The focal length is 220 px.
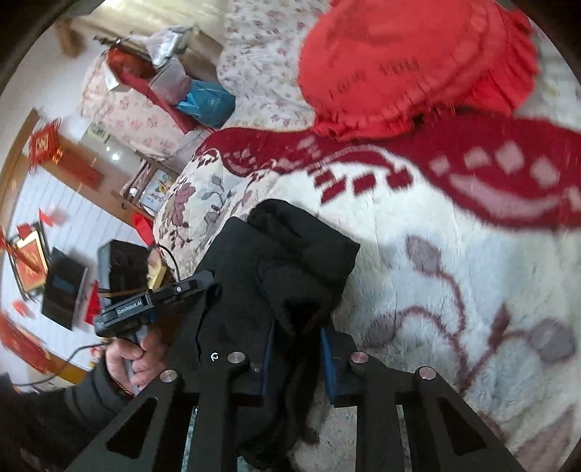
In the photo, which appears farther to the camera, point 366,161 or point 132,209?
point 132,209

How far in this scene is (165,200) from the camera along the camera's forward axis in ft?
2.11

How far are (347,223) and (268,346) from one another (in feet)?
0.37

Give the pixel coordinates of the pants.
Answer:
(287,261)

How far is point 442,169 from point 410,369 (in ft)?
0.43

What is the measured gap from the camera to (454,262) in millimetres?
96

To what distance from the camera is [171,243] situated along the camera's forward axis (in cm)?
51.6

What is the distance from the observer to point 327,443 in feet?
0.33

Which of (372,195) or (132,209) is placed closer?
(372,195)

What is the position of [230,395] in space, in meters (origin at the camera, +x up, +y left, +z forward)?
(-0.044, 0.020, 0.061)

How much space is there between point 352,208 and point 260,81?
2.053ft

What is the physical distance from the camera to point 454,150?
0.12m

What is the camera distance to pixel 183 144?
4.149 ft

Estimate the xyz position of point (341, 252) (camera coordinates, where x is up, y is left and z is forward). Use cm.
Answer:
(0.3, -3.2, 14.5)

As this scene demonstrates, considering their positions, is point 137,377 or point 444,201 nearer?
point 444,201

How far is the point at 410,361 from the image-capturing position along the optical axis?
92 mm

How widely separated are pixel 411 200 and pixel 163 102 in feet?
3.75

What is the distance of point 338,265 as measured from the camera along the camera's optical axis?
0.14 m
